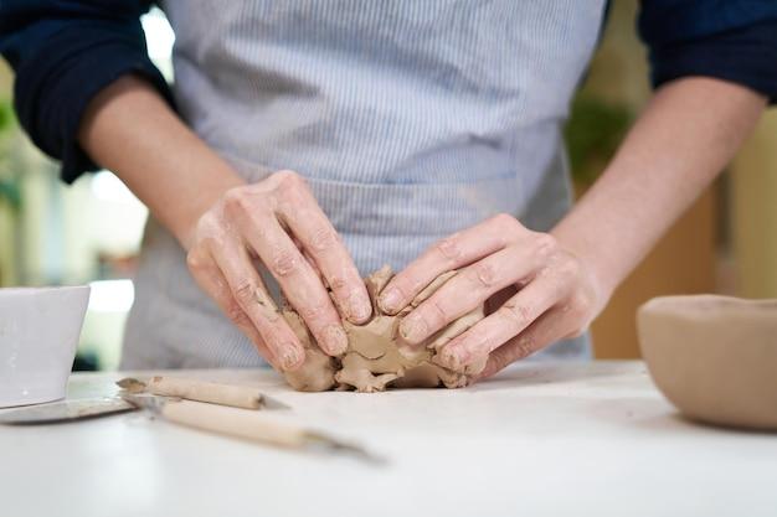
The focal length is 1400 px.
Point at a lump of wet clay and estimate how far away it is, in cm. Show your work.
Position in the image: (381, 350)
Endpoints: (287, 372), (485, 357)
Size in pixels = √((485 − 287)² + (372 − 357)²) = 199 px
Physical size ≈ 14.5 cm
Distance = focal length × physical size ÷ size in pixels = 1400 × 14.5 ÷ 199 = 102.0 cm
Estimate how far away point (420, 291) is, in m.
1.01
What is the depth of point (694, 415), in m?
0.84
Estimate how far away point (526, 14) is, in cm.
124.0
